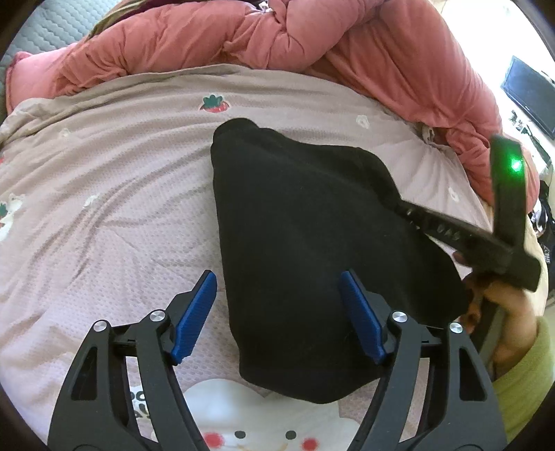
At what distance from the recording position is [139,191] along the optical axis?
195mm

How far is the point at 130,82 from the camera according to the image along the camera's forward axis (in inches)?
11.28

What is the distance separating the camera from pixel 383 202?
183 millimetres

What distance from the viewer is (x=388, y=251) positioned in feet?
0.464

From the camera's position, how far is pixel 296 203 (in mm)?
149

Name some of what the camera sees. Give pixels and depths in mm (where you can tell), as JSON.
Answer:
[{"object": "rumpled pink duvet", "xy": [312, 45], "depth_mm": 321}, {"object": "dark screen", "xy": [527, 93]}, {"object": "pale pink sheet", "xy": [103, 180], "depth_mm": 190}, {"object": "small black garment", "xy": [295, 226], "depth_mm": 138}]

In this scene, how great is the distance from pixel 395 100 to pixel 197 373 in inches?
23.63

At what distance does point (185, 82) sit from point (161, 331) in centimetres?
43.1

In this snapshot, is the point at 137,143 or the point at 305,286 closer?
the point at 305,286

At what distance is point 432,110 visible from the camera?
36.8 cm

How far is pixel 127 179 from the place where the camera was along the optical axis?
19.8 centimetres

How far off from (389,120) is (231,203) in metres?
0.455

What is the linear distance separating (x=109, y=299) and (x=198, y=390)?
0.330 feet

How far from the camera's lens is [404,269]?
136 millimetres

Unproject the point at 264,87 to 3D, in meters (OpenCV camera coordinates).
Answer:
(-0.026, -0.262, 0.362)

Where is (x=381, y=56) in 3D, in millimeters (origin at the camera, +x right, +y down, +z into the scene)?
(240, -378, 337)

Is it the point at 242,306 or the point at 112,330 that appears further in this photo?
the point at 242,306

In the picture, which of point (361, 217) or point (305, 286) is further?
point (361, 217)
